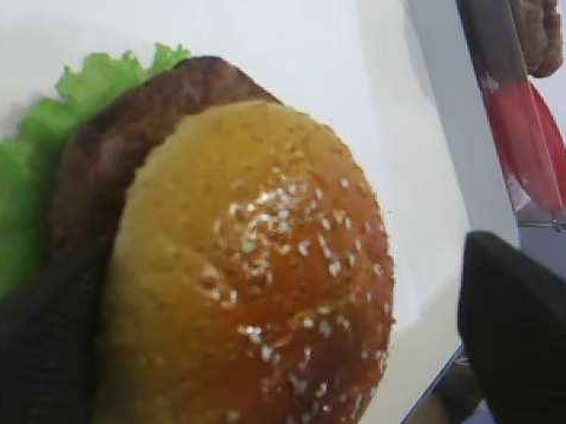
- range delta the dark patty at (133, 133) minus the spot at pixel (221, 396): 35mm.
- measured depth of the spot at pixel (48, 257): 144mm.
- distance between the spot at pixel (48, 257) and the spot at pixel (166, 8): 100mm.
- the spot at pixel (166, 8) camera depth: 199mm.
- line length the spot at pixel (190, 146) to the dark patty at (133, 133): 28mm.
- the spot at pixel (156, 98) depth (from camera): 146mm.
- farther from viewpoint the spot at pixel (540, 7) vs the spot at pixel (138, 205): The spot at pixel (540, 7).
- depth to the spot at pixel (190, 146): 118mm.
